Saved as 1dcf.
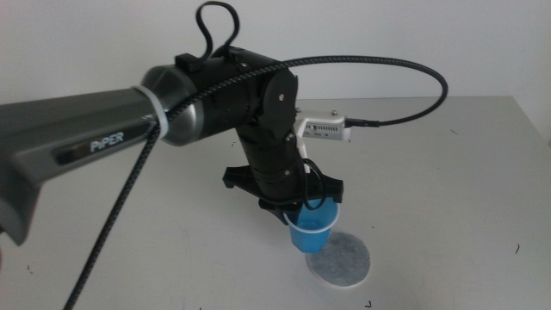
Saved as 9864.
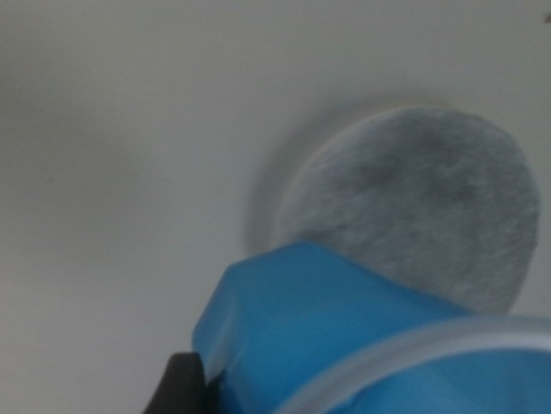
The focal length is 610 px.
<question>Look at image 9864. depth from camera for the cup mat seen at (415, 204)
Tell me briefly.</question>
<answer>Roughly 8.2 in.</answer>
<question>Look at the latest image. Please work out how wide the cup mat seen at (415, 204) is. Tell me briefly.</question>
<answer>2.3 in wide.</answer>
